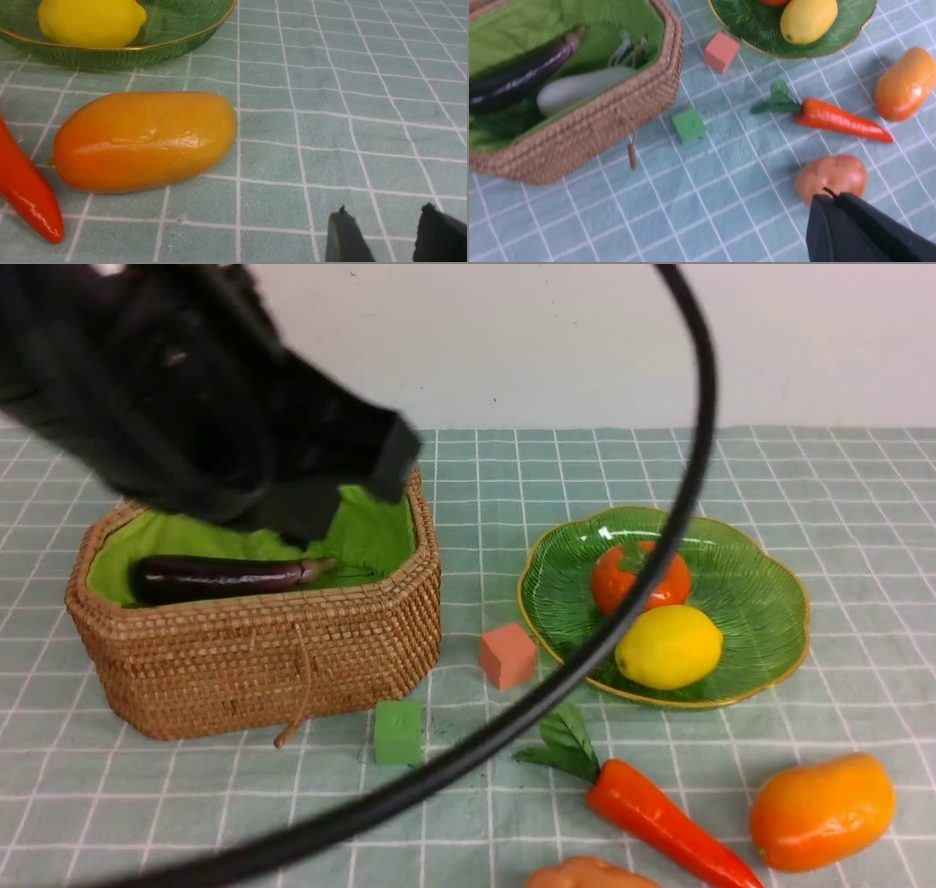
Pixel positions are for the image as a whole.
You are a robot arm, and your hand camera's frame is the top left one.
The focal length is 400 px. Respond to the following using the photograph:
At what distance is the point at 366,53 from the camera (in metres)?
0.435

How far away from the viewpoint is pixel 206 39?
38.4 centimetres

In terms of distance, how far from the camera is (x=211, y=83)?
36.6 cm

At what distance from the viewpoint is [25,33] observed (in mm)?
386

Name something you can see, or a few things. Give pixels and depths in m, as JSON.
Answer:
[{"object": "mango", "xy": [143, 140], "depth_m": 0.235}]

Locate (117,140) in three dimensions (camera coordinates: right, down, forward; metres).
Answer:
(-0.067, 0.005, 0.231)

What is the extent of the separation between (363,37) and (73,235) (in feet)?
1.228

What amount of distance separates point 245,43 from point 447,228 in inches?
13.91

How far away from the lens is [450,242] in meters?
0.091

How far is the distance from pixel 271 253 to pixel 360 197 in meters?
0.082

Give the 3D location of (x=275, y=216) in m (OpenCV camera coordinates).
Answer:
(0.028, 0.056, 0.258)

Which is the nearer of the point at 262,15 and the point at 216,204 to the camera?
the point at 216,204

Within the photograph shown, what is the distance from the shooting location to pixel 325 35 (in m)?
0.459

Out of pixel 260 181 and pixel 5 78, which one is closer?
pixel 260 181

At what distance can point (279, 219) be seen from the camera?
0.256 meters

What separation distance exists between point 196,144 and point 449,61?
32.9 centimetres

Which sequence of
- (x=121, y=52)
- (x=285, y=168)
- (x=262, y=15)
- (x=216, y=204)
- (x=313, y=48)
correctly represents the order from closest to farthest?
(x=216, y=204)
(x=285, y=168)
(x=121, y=52)
(x=313, y=48)
(x=262, y=15)

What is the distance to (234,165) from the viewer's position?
0.290 meters
